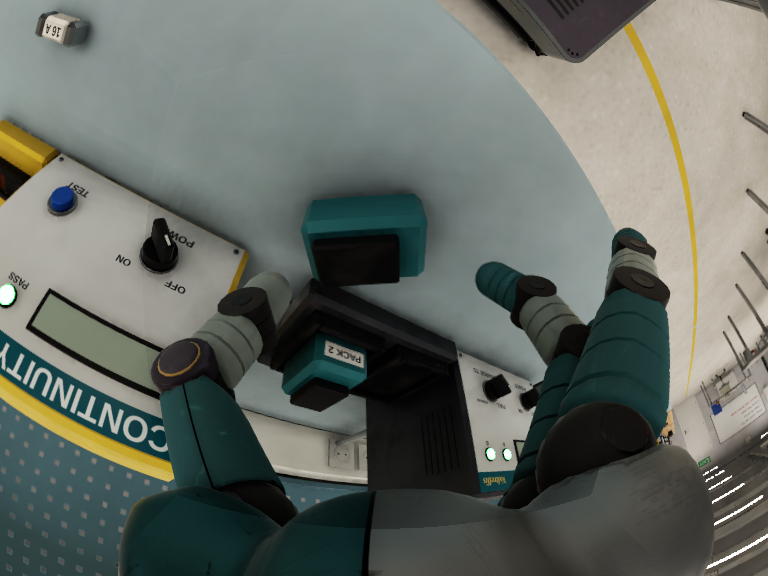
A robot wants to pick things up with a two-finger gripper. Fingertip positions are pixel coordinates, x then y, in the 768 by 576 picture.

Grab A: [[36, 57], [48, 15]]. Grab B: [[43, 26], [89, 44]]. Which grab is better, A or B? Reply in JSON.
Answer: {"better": "B", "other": "finger_hits_object"}

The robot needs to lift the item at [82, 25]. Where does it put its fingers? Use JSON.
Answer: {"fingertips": [[61, 49], [73, 3]]}

